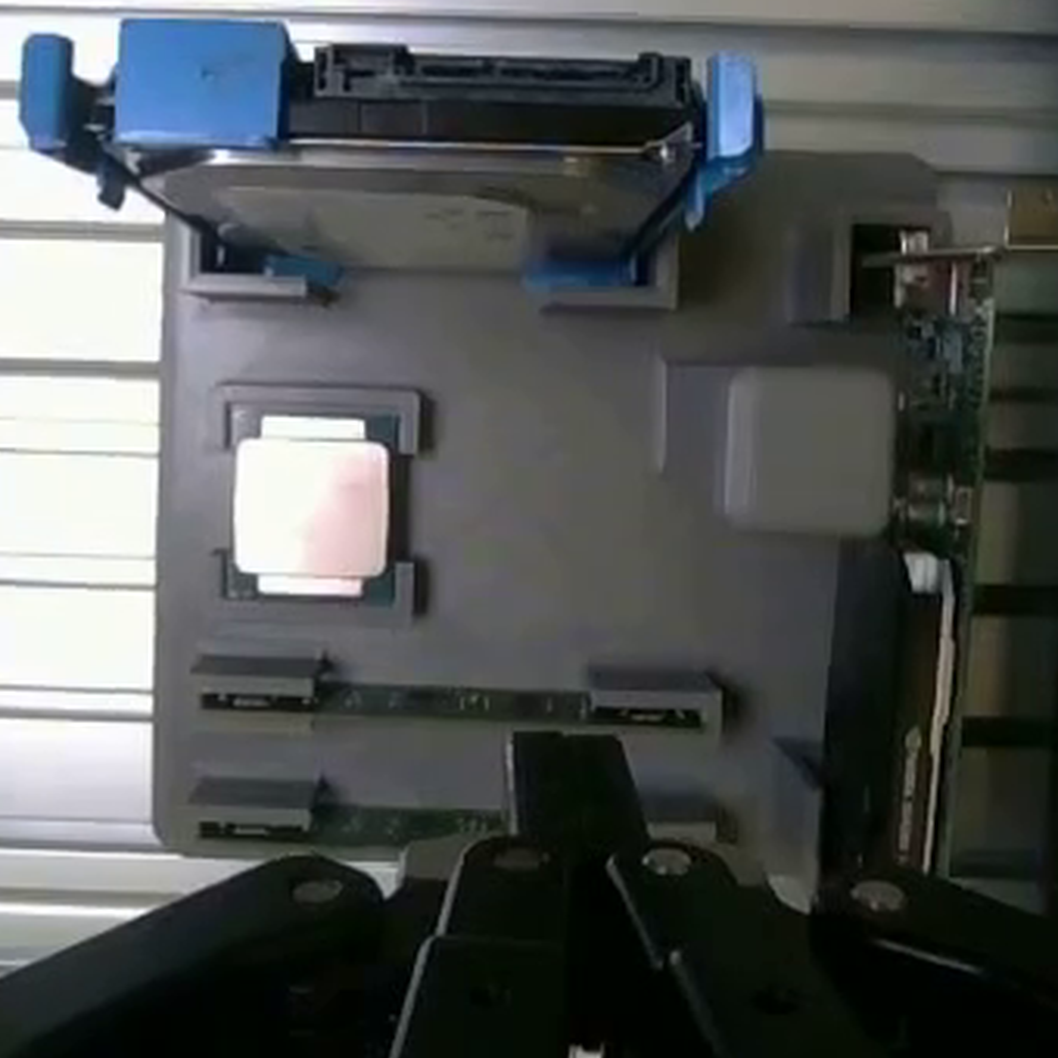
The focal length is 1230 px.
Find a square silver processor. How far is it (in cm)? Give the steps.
Pixel: (309, 493)
Endpoints: (311, 440), (311, 595)
Size in pixels = 595 - 440 = 155 px
Physical size: about 4.3 cm
Distance = focal length * physical size / size in pixels = 1230 * 4.3 / 155 = 34.1 cm
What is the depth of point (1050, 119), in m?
0.345
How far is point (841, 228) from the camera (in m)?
0.304
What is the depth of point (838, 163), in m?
0.341
